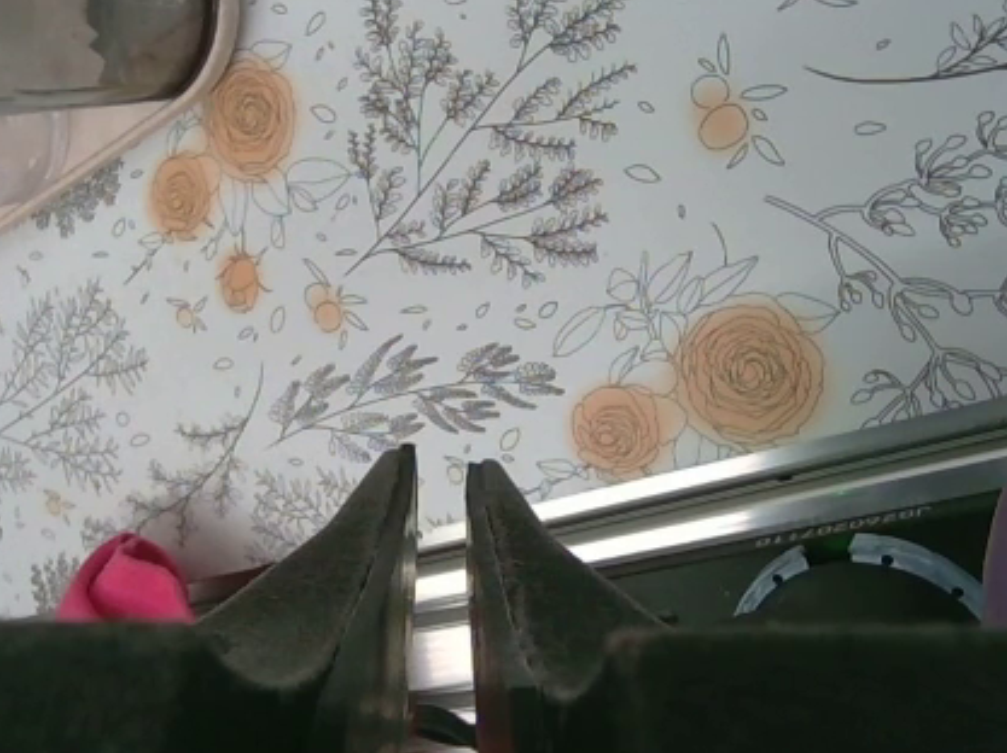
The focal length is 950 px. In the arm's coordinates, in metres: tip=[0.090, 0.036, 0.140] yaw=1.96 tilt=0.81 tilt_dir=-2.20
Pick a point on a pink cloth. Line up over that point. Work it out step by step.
Pink cloth: at (126, 580)
Where the gripper would land: (677, 343)
Offset right in the image ≈ -0.178 m
Offset up in the image ≈ -0.094 m
Image right, in the arm's axes = (cos(yaw), sin(yaw)) = (cos(1.96), sin(1.96)) = (-0.379, 0.925)
Image up, in the arm's axes = (-sin(yaw), cos(yaw)) = (-0.925, -0.379)
Move = offset right · image right + offset up · image up = -0.178 · (-0.379, 0.925) + (-0.094) · (-0.925, -0.379) = (0.154, -0.129) m
New position = tip + move = (0.090, 0.036) + (0.154, -0.129) = (0.244, -0.093) m
Length of the move = √(0.154² + (-0.129)²) = 0.201 m
Lined up already (within 0.02 m)? 0.201 ≥ 0.02, so no
